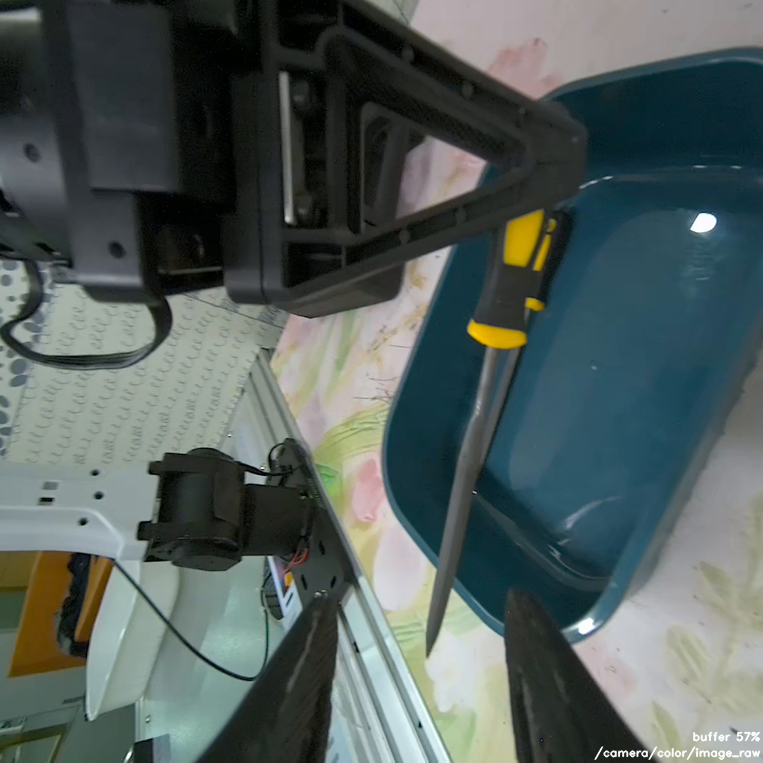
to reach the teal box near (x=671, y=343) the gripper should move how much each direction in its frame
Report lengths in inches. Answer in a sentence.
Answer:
My fingers reach the teal box near (x=671, y=343) once I move 5.1 in right, 0.1 in up and 5.6 in forward.
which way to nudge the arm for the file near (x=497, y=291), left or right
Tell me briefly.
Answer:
The file near (x=497, y=291) lies to the gripper's right.
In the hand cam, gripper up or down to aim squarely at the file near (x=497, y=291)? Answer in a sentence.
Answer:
Aiming the end effector at the file near (x=497, y=291) requires, in the camera image, a move up.
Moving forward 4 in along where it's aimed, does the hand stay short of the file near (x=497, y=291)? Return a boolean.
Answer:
false
